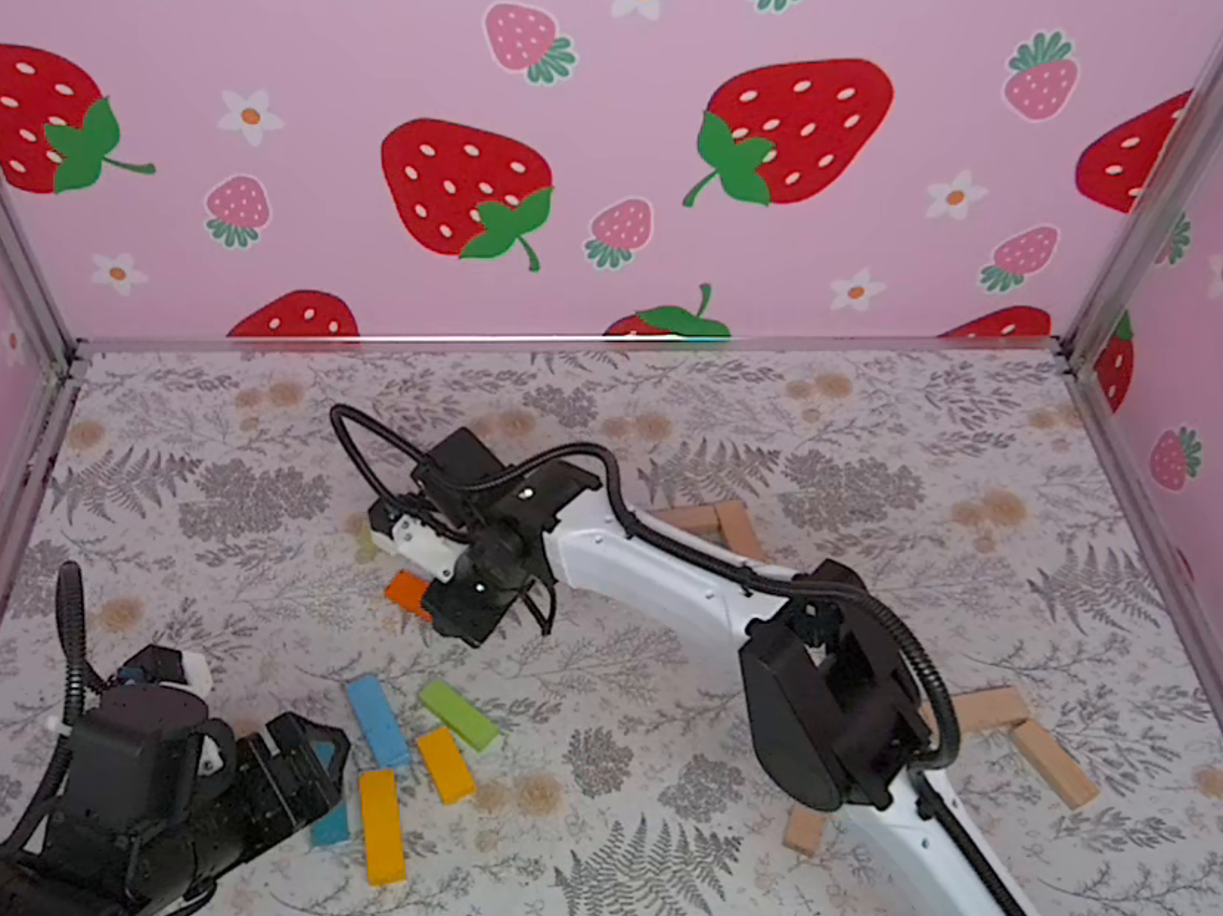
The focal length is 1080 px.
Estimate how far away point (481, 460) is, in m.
0.835
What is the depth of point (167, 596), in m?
1.027
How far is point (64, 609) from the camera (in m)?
0.589
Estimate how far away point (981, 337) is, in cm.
127.6
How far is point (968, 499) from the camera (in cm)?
110.2
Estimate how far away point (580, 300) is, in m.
1.224
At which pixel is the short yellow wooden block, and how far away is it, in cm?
(455, 781), 90.4 cm
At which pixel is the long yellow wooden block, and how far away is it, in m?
(379, 792), 0.898 m
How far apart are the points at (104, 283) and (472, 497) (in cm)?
60.5
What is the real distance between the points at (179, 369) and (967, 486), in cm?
86.2
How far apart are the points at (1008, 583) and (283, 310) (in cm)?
81.9
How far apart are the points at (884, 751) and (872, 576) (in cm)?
41.5
